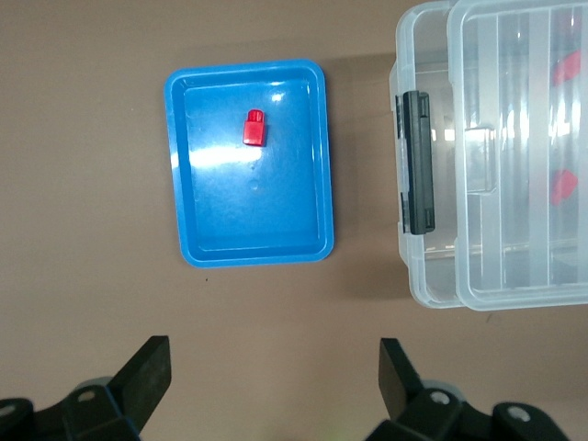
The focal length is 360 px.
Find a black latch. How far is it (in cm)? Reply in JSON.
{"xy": [413, 115], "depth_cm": 43.3}
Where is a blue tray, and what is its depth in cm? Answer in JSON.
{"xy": [254, 206], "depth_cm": 62.9}
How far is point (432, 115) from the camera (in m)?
0.600
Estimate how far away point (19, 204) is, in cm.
63.6
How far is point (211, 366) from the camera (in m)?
0.668
